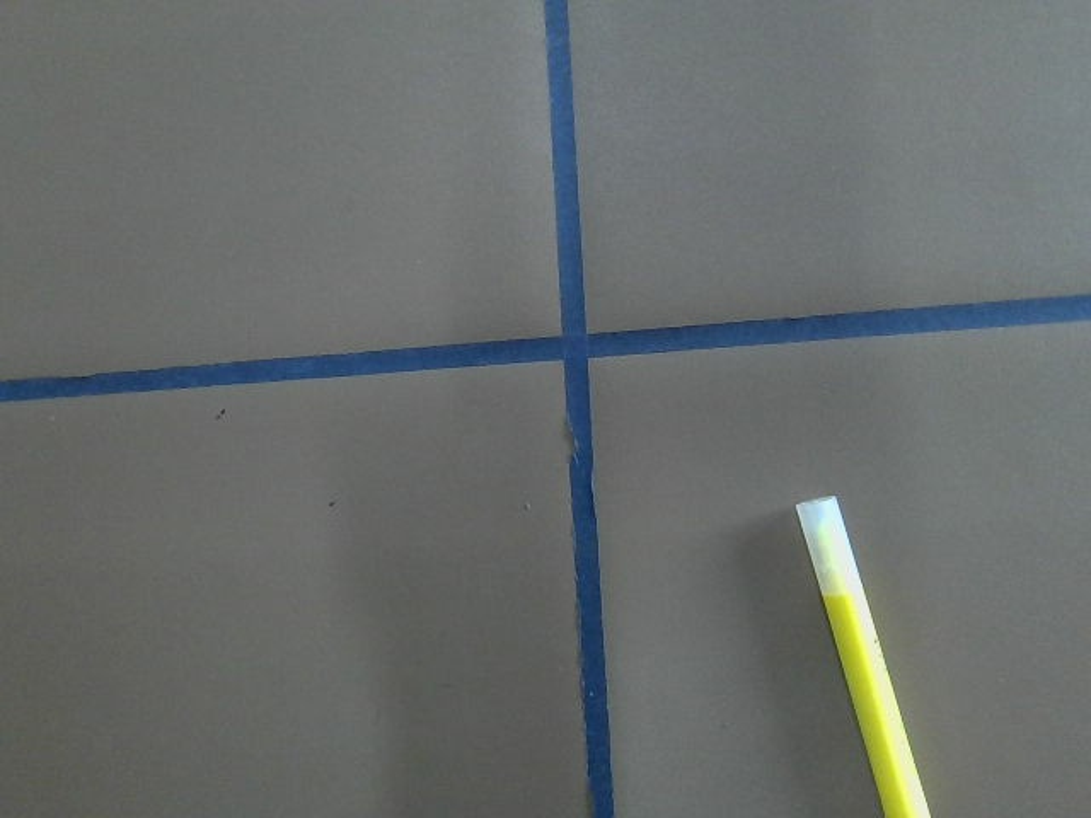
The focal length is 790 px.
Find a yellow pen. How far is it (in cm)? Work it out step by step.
Position in the image: (820, 515)
Edge pixels: (842, 666), (882, 655)
Size in the image = √((882 − 842)² + (666 − 655)²) = 41 px
Actual size ≈ 1.5 cm
Depth = focal length × actual size ÷ size in the image = 790 × 1.5 ÷ 41 = 28.9 cm
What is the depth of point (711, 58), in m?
0.329
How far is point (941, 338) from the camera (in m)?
0.312
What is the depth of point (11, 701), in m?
0.361
